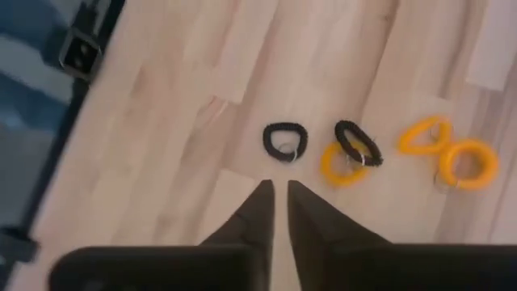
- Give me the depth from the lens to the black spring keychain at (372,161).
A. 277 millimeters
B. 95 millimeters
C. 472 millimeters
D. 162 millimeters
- A. 277 millimeters
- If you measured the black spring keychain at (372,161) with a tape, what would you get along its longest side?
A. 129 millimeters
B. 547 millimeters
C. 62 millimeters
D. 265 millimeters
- C. 62 millimeters
